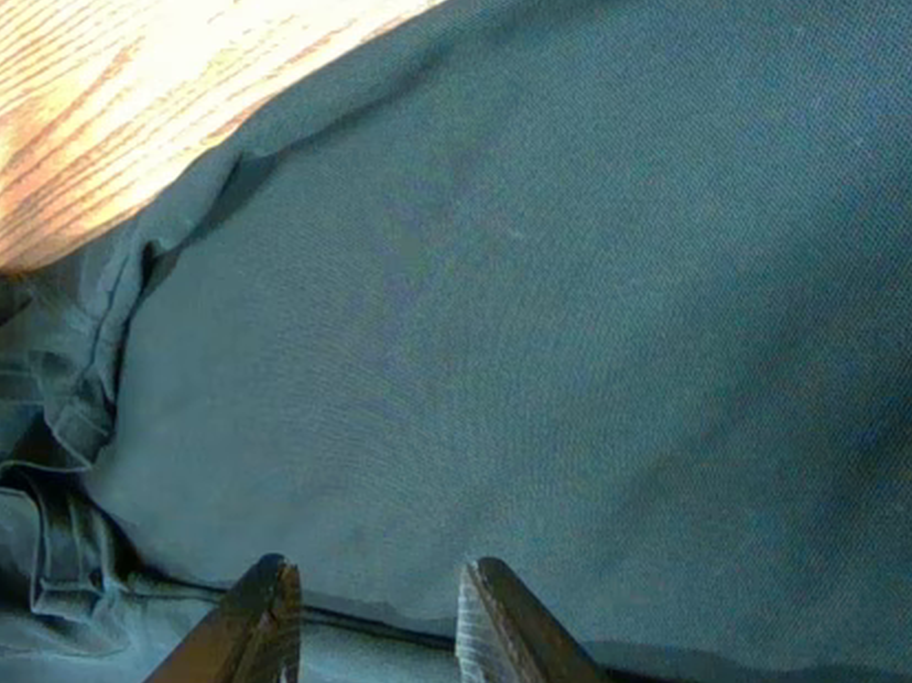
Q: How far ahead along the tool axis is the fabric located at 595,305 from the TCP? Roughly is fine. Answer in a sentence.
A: Looking down the gripper's axis, the fingertips are behind the fabric located at 595,305 by 11 cm.
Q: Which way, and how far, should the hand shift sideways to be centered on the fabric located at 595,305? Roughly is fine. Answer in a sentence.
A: The side offset from the fingertips to the fabric located at 595,305 works out to 6 cm right.
